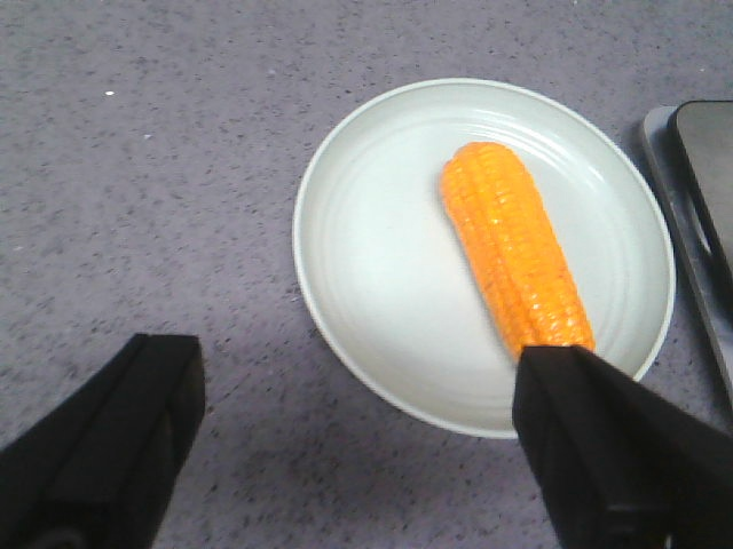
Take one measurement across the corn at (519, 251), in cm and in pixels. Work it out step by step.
Physical size ≈ 4.5 cm
Opposite edges: (472, 272), (556, 236)
Size in pixels = √((556 - 472)² + (272 - 236)²) = 91 px
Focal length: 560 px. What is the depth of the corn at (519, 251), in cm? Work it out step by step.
Distance = focal length × physical size / size in pixels = 560 × 4.5 / 91 = 27.7 cm
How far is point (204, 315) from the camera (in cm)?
28.0
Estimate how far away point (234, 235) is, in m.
0.301
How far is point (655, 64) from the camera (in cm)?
39.5
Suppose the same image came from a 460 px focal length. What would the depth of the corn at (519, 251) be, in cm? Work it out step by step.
Distance = focal length × physical size / size in pixels = 460 × 4.5 / 91 = 22.7 cm
